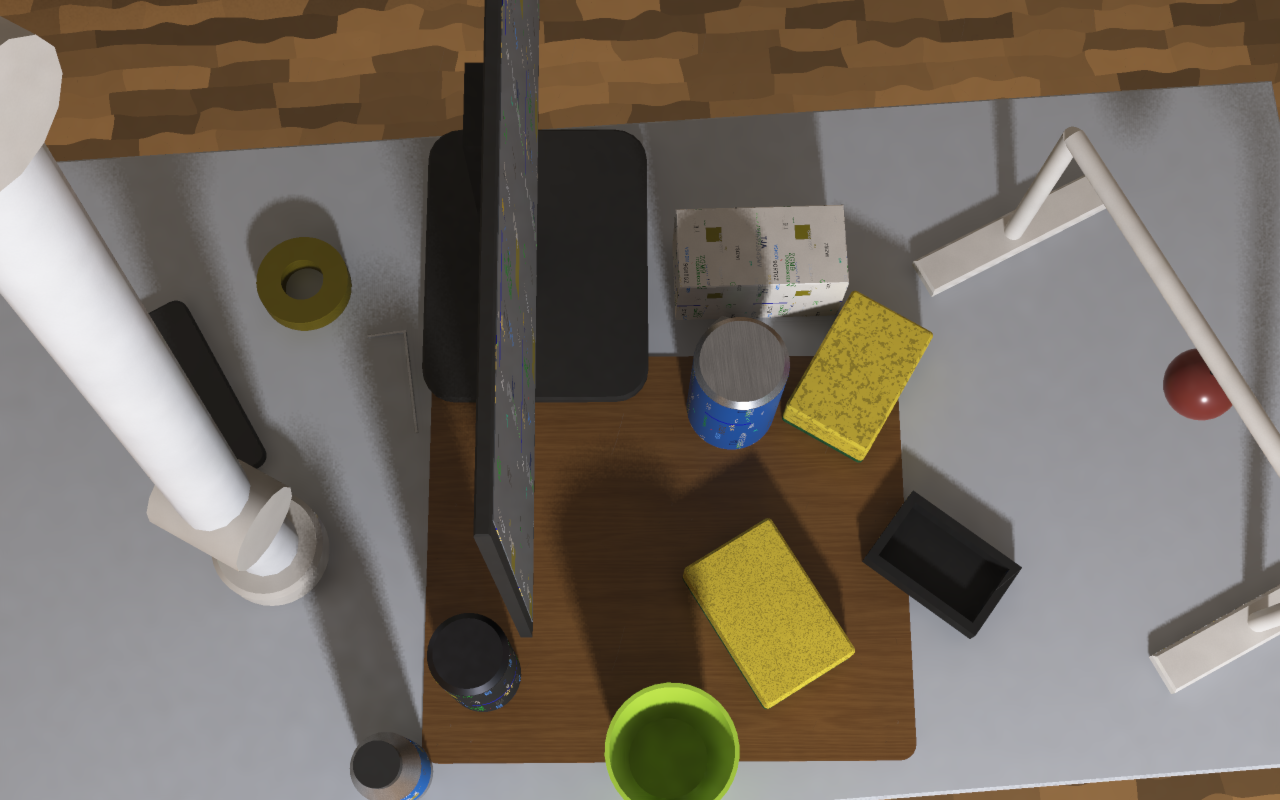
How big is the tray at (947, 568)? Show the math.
Real size ~ 9.5 cm
Opposite edges: (887, 526), (996, 603)
Size in pixels = sqrt((996 - 887)**2 + (603 - 526)**2) = 133 px
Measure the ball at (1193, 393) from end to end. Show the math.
Real size ~ 4.5 cm
Opposite edges: (1172, 360), (1209, 418)
Size in pixels = sqrt((1209 - 1172)**2 + (418 - 360)**2) = 69 px
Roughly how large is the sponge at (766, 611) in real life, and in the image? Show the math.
Real size ~ 11.3 cm
Opposite edges: (724, 544), (810, 681)
Size in pixels = sqrt((810 - 724)**2 + (681 - 544)**2) = 162 px
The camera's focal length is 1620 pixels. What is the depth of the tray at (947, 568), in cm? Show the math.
Distance = focal length * real size / size in pixels = 1620 * 9.5 / 133 = 115.7 cm
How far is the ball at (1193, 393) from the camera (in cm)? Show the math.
Distance = focal length * real size / size in pixels = 1620 * 4.5 / 69 = 105.7 cm
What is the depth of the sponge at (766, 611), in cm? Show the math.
Distance = focal length * real size / size in pixels = 1620 * 11.3 / 162 = 113.0 cm
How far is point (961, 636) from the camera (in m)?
1.17
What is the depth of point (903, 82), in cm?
224.7
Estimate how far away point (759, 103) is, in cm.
223.6
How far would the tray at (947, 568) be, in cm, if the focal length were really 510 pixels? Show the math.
Distance = focal length * real size / size in pixels = 510 * 9.5 / 133 = 36.4 cm
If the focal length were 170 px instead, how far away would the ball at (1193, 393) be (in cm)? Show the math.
Distance = focal length * real size / size in pixels = 170 * 4.5 / 69 = 11.1 cm
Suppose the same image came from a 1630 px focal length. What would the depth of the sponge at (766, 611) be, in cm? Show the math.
Distance = focal length * real size / size in pixels = 1630 * 11.3 / 162 = 113.7 cm
